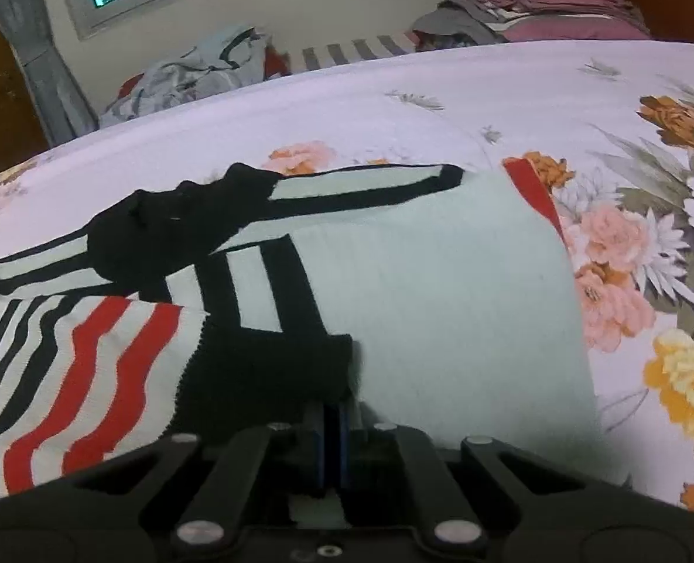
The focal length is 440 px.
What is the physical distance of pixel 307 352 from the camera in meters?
0.18

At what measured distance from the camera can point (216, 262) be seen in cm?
23.8

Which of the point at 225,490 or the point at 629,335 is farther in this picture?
the point at 629,335

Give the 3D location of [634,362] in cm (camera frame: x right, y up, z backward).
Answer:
(12.9, -3.4, -16.2)

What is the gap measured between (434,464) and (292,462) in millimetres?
32

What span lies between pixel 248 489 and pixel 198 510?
1.1 centimetres

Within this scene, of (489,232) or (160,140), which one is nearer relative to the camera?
(489,232)

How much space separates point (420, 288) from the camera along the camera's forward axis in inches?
7.91

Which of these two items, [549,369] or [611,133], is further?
[611,133]

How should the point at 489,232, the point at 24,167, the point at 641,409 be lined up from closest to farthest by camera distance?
the point at 641,409 < the point at 489,232 < the point at 24,167

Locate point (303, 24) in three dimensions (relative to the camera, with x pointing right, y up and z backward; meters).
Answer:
(-0.169, 1.048, -1.551)

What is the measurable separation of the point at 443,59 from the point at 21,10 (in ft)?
6.01

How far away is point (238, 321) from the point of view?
8.16 inches

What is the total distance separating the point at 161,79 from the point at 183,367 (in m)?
1.25

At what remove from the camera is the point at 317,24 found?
155.8cm

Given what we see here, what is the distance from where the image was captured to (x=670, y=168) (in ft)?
0.83

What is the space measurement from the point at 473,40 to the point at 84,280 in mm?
1016

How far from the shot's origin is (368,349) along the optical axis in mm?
183

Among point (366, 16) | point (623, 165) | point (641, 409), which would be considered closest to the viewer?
point (641, 409)

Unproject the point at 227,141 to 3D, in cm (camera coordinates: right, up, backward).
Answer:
(-10.7, 12.8, -37.4)

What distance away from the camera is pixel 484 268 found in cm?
20.2

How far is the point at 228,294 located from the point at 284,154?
0.512 feet

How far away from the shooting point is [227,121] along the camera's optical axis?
409 millimetres
